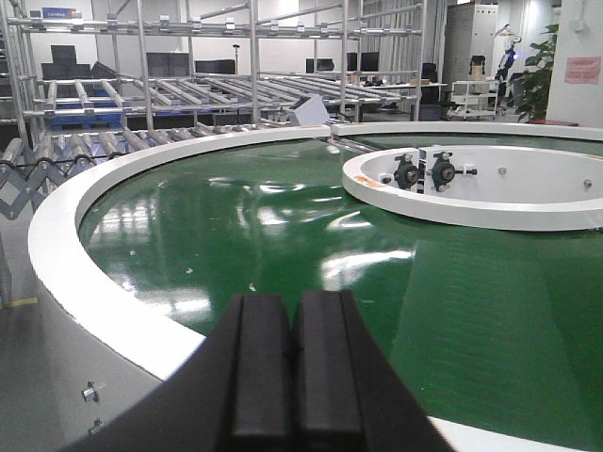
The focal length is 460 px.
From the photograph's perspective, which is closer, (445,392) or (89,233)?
(445,392)

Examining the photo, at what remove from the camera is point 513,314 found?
498mm

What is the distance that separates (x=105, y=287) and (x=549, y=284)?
19.61 inches

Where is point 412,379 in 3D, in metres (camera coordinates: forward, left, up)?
(0.400, -0.099, -0.147)

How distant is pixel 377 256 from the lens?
0.646m

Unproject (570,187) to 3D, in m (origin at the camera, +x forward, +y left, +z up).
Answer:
(1.133, -0.660, 0.045)

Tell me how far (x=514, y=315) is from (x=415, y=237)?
231mm

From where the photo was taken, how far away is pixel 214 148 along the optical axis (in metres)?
1.416

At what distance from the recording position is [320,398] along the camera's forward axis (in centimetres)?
8.2

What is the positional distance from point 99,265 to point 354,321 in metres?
0.585

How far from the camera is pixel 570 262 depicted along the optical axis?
62.3 cm

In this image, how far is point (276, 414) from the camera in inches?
3.16

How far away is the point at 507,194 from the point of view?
1.236 metres

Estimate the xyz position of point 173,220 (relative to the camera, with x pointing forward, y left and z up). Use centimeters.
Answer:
(79.4, 20.7, -2.4)

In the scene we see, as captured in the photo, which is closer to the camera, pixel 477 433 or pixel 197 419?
pixel 197 419

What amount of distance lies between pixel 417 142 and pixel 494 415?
4.299 ft

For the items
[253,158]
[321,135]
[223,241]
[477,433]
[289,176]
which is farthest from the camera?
[321,135]

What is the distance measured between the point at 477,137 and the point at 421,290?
1.304m

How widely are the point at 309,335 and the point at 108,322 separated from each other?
0.340 m

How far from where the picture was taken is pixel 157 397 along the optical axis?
0.272ft

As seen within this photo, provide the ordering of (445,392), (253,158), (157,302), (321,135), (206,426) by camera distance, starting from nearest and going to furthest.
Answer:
(206,426) → (445,392) → (157,302) → (253,158) → (321,135)

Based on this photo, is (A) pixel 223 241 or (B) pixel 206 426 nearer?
(B) pixel 206 426

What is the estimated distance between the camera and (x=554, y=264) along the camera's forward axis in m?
0.617
